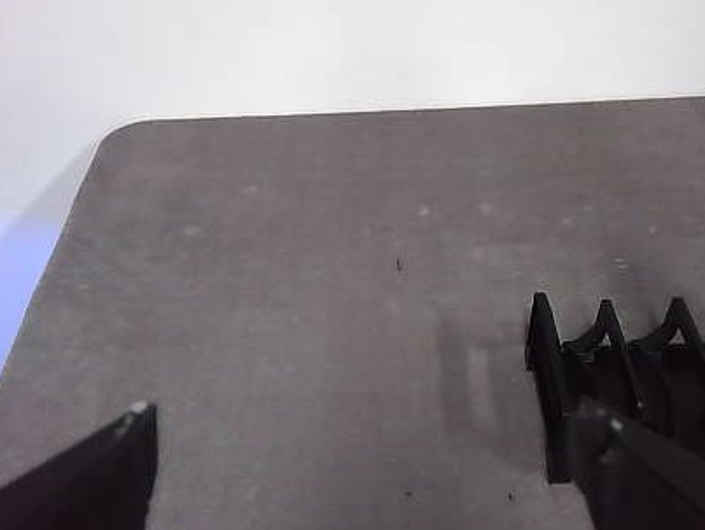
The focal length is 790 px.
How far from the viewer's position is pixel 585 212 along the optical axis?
0.79 metres

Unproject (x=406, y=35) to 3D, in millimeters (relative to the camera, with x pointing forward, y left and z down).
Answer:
(892, -61, -258)

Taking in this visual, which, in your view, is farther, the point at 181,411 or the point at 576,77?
the point at 576,77

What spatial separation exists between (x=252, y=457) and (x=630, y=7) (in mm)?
628

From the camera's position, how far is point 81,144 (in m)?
0.98

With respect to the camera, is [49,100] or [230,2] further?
[49,100]

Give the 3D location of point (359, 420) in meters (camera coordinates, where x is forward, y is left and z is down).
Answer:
(0.619, -0.006, 0.122)

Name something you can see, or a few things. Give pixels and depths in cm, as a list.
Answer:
- table (319, 299): 72.0 cm

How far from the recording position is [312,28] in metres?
0.89

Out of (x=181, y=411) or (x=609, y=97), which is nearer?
(x=181, y=411)

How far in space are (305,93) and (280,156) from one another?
0.320ft

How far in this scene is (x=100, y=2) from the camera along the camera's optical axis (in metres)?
0.86

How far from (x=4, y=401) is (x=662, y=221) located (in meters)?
0.62

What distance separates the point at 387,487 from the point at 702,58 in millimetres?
636

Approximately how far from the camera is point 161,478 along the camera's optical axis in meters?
0.59

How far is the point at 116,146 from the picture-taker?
0.93 metres

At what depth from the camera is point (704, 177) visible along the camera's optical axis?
2.678 ft

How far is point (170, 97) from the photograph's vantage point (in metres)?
0.94
